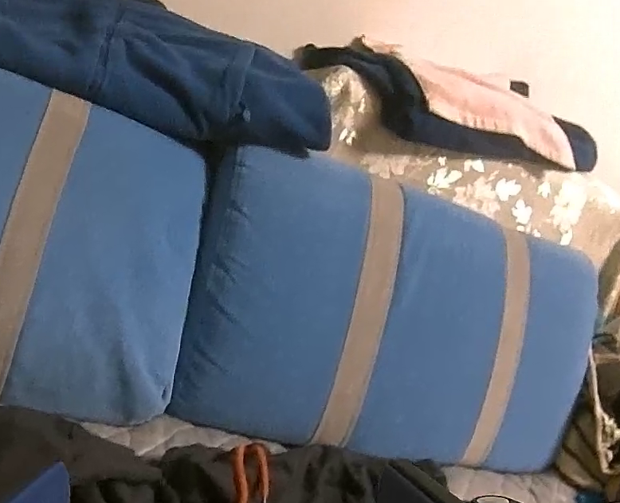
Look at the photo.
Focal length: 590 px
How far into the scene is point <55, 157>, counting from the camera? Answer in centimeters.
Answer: 49.6 centimeters
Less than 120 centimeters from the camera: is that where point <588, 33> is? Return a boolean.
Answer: true
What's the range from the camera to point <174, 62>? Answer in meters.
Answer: 0.591 meters
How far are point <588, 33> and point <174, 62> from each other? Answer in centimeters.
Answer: 77.7 centimeters
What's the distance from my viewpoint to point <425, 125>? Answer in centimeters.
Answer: 69.9 centimeters
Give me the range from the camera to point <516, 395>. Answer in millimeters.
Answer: 694 millimeters
